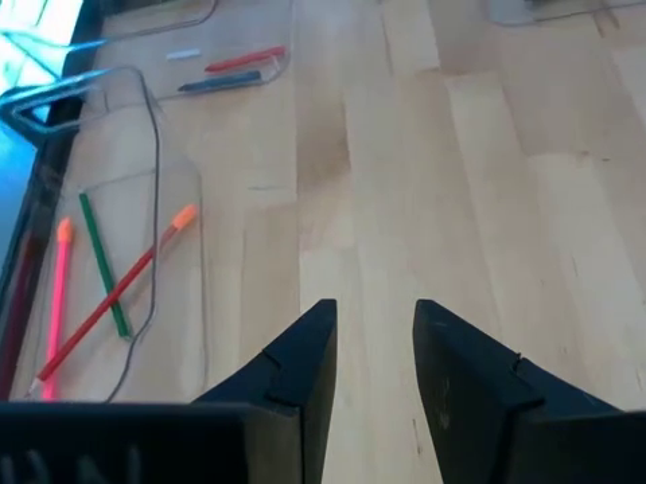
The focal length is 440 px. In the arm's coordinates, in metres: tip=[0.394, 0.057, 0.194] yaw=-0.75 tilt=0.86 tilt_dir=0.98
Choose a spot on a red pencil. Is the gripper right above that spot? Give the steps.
Red pencil: pixel (186, 215)
Where the gripper would land: (411, 420)
Offset right in the image ≈ -0.177 m
Offset up in the image ≈ 0.167 m
Image right, in the arm's axes = (cos(yaw), sin(yaw)) = (cos(-0.75), sin(-0.75)) = (0.732, -0.682)
Image up, in the arm's axes = (-sin(yaw), cos(yaw)) = (0.682, 0.732)
Move = offset right × image right + offset up × image up = -0.177 × (0.732, -0.682) + 0.167 × (0.682, 0.732) = (-0.016, 0.243) m
Goal = tip + move = (0.394, 0.057) + (-0.016, 0.243) = (0.378, 0.300) m
Length of the move = √((-0.016)² + 0.243²) = 0.244 m
Lined up (within 0.02 m)? 0.244 ≥ 0.02, so no
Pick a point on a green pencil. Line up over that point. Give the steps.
Green pencil: pixel (123, 327)
Where the gripper would land: (411, 420)
Offset right in the image ≈ -0.220 m
Offset up in the image ≈ 0.073 m
Image right, in the arm's axes = (cos(yaw), sin(yaw)) = (cos(-0.75), sin(-0.75)) = (0.732, -0.682)
Image up, in the arm's axes = (-sin(yaw), cos(yaw)) = (0.682, 0.732)
Move = offset right × image right + offset up × image up = -0.220 × (0.732, -0.682) + 0.073 × (0.682, 0.732) = (-0.111, 0.203) m
Goal = tip + move = (0.394, 0.057) + (-0.111, 0.203) = (0.283, 0.260) m
Length of the move = √((-0.111)² + 0.203²) = 0.231 m
Lined up already (within 0.02 m)? 0.231 ≥ 0.02, so no
